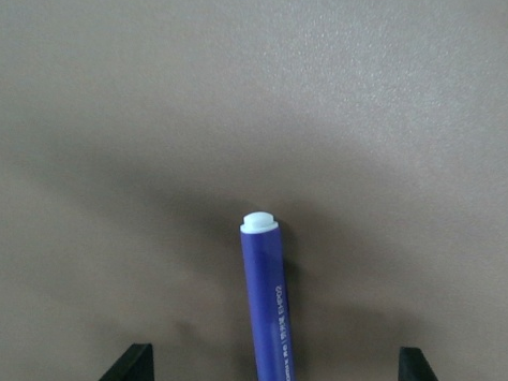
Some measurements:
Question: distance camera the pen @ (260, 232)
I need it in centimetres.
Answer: Around 15.7 centimetres

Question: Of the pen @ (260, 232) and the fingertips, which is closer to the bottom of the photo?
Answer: The fingertips

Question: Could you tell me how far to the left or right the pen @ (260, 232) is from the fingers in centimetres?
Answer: Left: 0.6 centimetres

